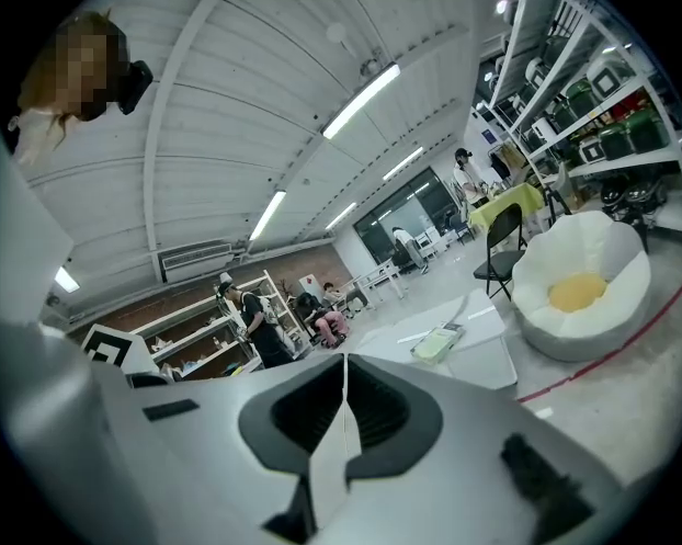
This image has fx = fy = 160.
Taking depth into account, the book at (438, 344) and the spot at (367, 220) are 4.83 m apart.
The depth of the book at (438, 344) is 0.69 m.
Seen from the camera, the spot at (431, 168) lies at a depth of 4.09 m.
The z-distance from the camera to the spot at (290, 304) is 3.85 m.
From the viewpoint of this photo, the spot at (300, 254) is 5.24 m away.
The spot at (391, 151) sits 3.29 m from the camera.
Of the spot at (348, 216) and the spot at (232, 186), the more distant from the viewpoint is the spot at (348, 216).
